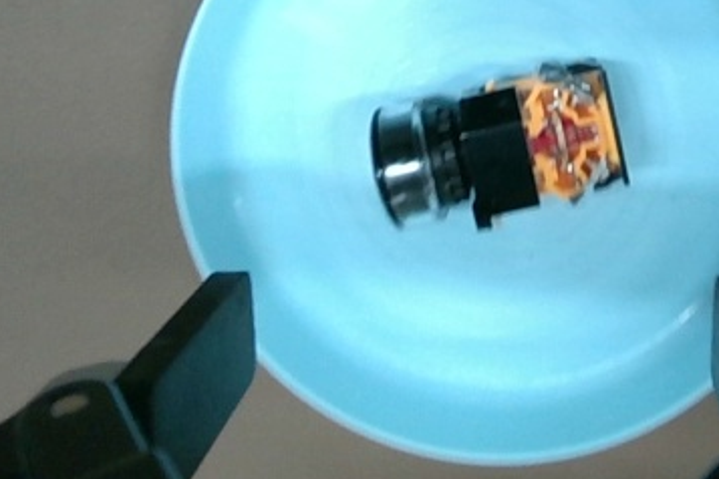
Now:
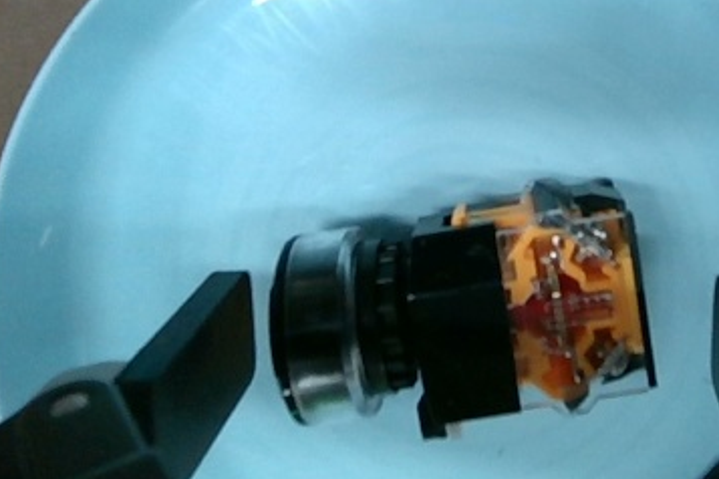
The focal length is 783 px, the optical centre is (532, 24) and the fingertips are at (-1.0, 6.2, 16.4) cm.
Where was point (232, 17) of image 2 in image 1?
out of view
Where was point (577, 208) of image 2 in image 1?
[569, 71]
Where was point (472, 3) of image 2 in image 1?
out of view
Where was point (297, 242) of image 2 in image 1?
[382, 111]
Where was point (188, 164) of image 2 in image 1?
[299, 67]
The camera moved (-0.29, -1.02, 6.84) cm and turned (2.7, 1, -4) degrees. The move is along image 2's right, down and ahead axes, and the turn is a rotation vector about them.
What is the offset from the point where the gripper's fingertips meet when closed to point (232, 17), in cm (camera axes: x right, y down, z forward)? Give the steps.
Same point in image 1: out of view, so can't triangulate
Depth by eye ≈ 15.7 cm
Right of the camera = (x - centre x) × depth / focal length = (232 - 532) × 15.7 / 783 = -6.0 cm
Down from the camera = (y - centre y) × depth / focal length = (17 - 24) × 15.7 / 783 = -0.1 cm
Offset = (right, down, depth) - fingertips = (-6.0, -0.1, 15.7) - (-1.0, 6.2, 16.4) = (-5.0, -6.3, -0.7) cm
If I closed now, would that point be between the fingertips? no
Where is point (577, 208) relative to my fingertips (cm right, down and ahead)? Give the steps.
Same point in image 1: (569, 71)
Lens distortion: small
With the camera's turn undone = (569, 71) rotated by (-2.7, -1, 4) degrees = (551, 110)
Shift in y = 110 - 208 = -98 px
Pixels from centre = 110 - 24 = 86 px
Depth = (focal length × move down - pixels from centre × move ahead) / shift = (783 × (-1.02) - 86 × 6.84) / (-98) = (-798.66 - 588.24) / (-98) = -1386.9 / (-98) = 14.2 cm
Right of the camera = (x - centre x) × depth / focal length = (577 - 532) × 14.2 / 783 = 0.8 cm
Down from the camera = (y - centre y) × depth / focal length = (208 - 24) × 14.2 / 783 = 3.3 cm
Offset = (right, down, depth) - fingertips = (0.8, 3.3, 14.2) - (-1.0, 6.2, 16.4) = (1.8, -2.9, -2.2) cm
If I closed now, would that point be between the fingertips? no
